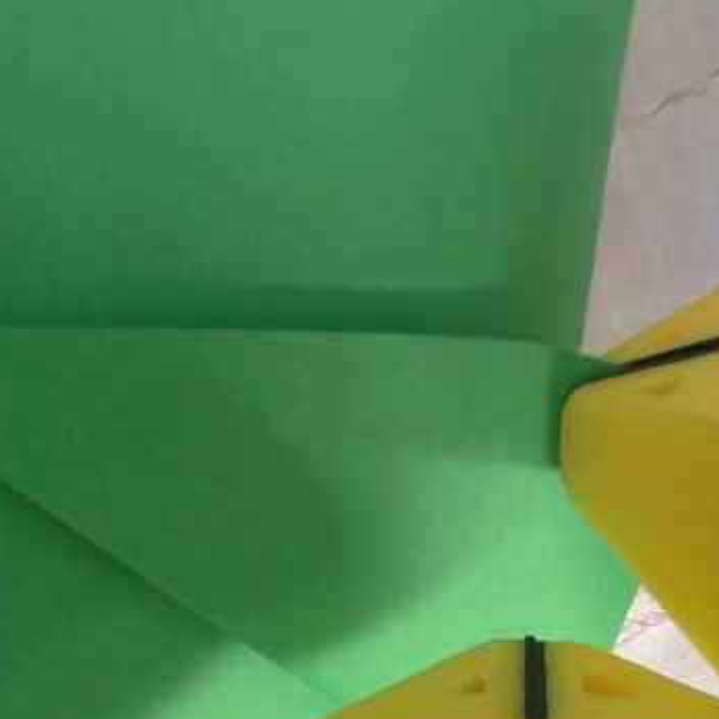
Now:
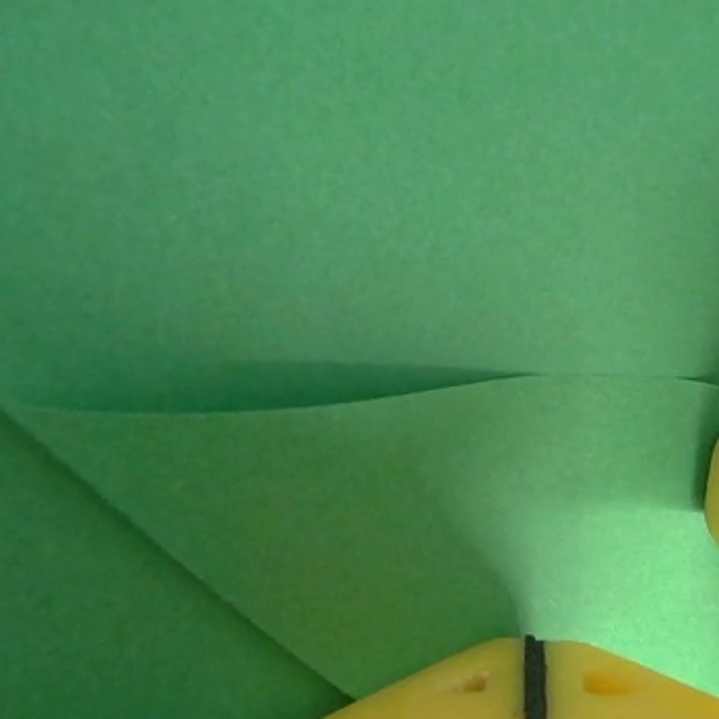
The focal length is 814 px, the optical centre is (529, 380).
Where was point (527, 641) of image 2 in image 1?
on the gripper
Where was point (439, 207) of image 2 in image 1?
[234, 136]
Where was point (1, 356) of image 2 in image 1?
out of view
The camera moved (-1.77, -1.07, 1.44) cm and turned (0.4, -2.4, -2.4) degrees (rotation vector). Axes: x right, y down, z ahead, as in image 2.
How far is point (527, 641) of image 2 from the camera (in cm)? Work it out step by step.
Same point in image 1: it moves with the camera, so can't triangulate
Estimated depth: about 8.8 cm
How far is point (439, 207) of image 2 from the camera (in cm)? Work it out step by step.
Same point in image 1: (234, 136)
Lens distortion: small
Without the rotation = (234, 136) rotated by (-0.4, 2.4, 2.4) degrees = (283, 134)
Parallax in x = 283 - 439 = -156 px
Pixels from centre = 283 - 529 = -246 px
Depth = (focal length * move right - pixels from centre * move ahead) / parallax = (814 * (-1.77) - (-246) * 1.44) / (-156) = (-1440.78 - (-354.24)) / (-156) = -1086.54 / (-156) = 7.0 cm
